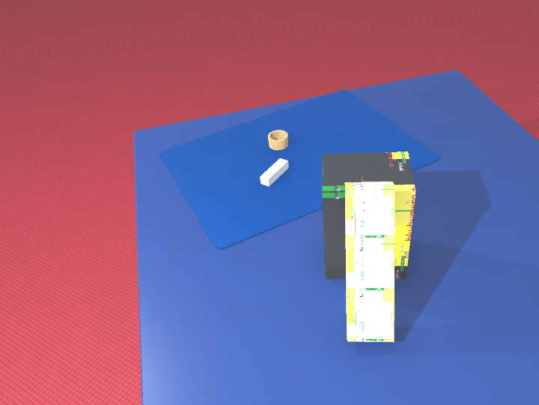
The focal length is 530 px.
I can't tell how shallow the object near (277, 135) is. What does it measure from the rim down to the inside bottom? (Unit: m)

0.015 m

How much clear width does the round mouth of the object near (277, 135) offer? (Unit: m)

0.030 m

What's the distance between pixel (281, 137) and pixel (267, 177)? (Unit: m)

0.132 m

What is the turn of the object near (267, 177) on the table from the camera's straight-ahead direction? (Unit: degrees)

40°

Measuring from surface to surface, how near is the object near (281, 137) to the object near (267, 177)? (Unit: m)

0.046 m

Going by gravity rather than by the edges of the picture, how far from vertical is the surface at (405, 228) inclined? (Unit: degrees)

0°

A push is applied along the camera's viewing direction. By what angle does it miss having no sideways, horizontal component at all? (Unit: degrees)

50°

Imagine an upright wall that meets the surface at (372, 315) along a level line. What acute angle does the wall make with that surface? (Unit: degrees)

29°

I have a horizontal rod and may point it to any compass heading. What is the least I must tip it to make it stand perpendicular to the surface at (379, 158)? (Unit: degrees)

90°

